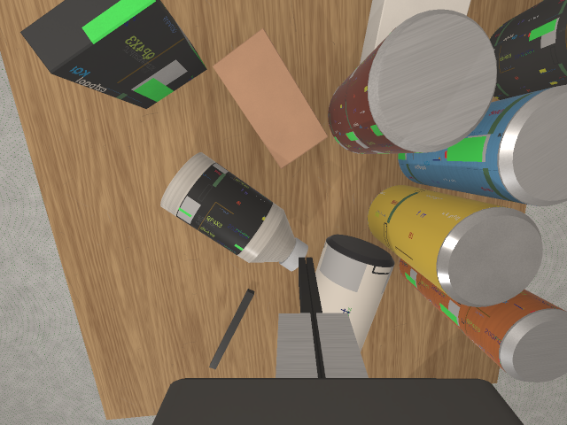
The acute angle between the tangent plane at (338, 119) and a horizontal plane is 90 degrees.
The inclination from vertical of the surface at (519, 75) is 0 degrees.
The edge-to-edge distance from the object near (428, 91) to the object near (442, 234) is 1.6 inches.
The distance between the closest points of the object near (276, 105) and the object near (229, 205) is 1.1 inches.
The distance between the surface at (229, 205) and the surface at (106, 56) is 4.6 inches.
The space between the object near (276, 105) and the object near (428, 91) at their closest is 0.4 inches.
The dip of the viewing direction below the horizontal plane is 77 degrees.
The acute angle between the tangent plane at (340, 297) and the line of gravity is 62 degrees.
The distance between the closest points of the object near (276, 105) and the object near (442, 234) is 3.2 inches.
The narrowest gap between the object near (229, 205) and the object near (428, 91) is 3.2 inches.
